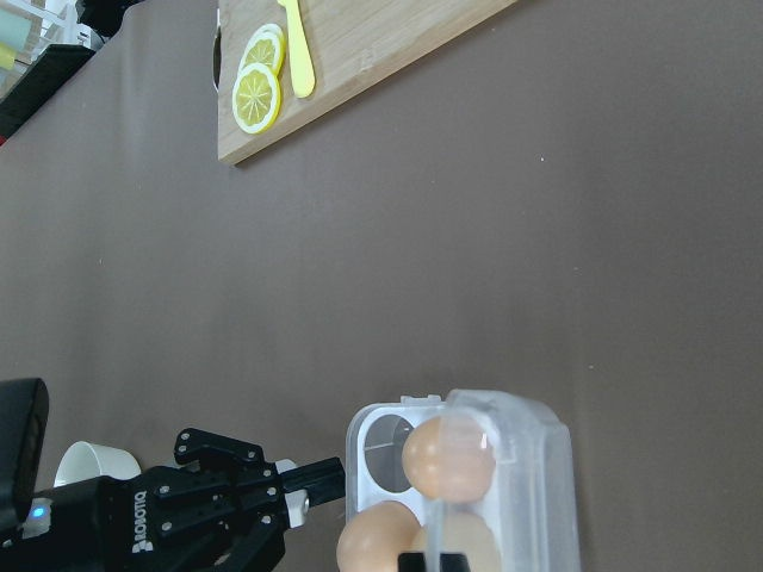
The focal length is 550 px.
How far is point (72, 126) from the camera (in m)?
0.83
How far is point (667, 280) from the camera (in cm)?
25.7
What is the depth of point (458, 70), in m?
0.36
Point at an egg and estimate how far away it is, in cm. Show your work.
Location: (383, 530)
Endpoints: (340, 536), (414, 536)
Span in pixels = 414 - 340 = 74 px
True span ~ 3.7 cm
Distance from the camera = focal length * true span / span in pixels = 550 * 3.7 / 74 = 27.5 cm
